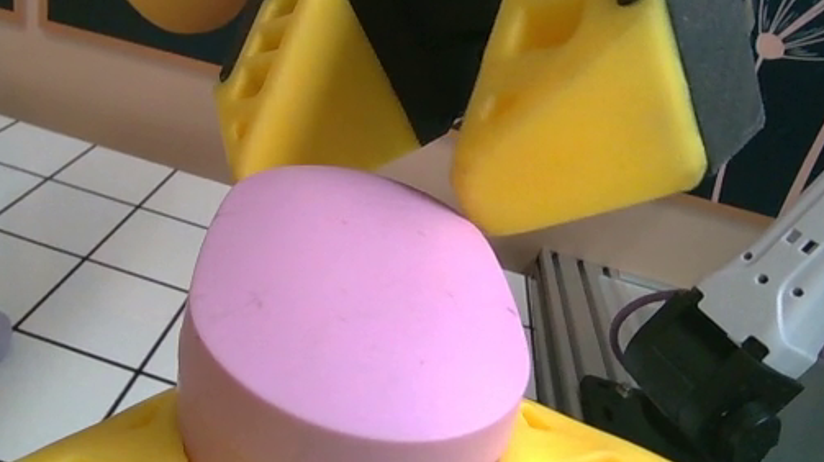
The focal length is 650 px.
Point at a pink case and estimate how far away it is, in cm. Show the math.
Position in the image: (354, 366)
Endpoints: (188, 318), (511, 426)
Size in pixels = √((511 − 188)² + (426 − 318)²) = 341 px
Actual size ≈ 3.4 cm
Distance from the camera = focal length × actual size / size in pixels = 650 × 3.4 / 341 = 6.5 cm
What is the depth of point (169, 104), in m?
0.768
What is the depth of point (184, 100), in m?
0.763
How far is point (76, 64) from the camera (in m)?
0.772
